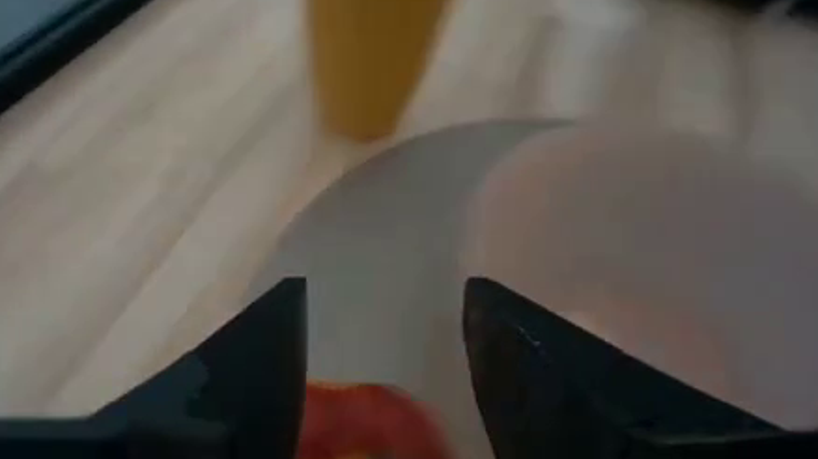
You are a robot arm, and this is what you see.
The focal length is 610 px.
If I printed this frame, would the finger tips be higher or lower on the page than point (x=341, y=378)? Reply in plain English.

The finger tips are higher in the frame.

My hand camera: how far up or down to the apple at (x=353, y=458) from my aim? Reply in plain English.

The gripper's vertical error to the apple at (x=353, y=458), expressed in its own frame, is 52 mm down.

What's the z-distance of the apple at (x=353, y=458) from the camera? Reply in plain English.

Seen from the camera, the apple at (x=353, y=458) lies at a depth of 146 mm.

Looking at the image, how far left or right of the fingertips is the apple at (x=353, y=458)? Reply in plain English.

The left-right offset of the apple at (x=353, y=458) with respect to the end effector is 7 mm left.

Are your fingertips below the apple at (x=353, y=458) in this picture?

No.

